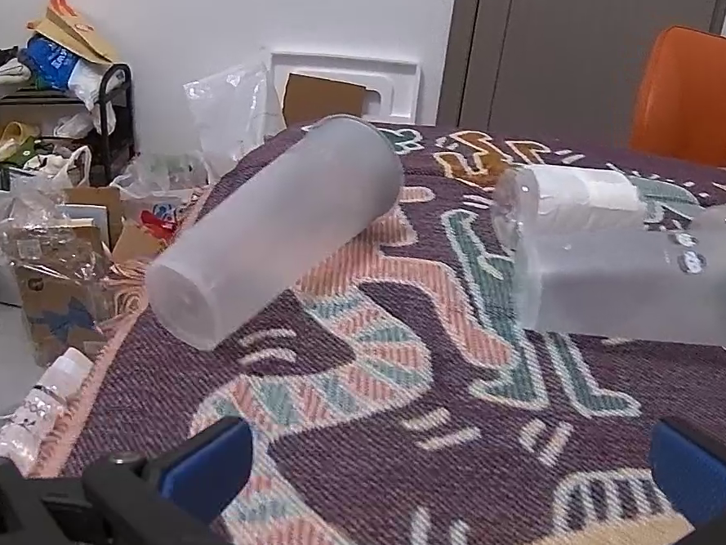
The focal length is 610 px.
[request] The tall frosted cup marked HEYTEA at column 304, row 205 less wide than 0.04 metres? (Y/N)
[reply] N
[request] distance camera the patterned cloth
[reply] 0.286 metres
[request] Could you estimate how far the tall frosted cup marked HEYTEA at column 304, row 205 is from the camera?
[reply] 0.360 metres
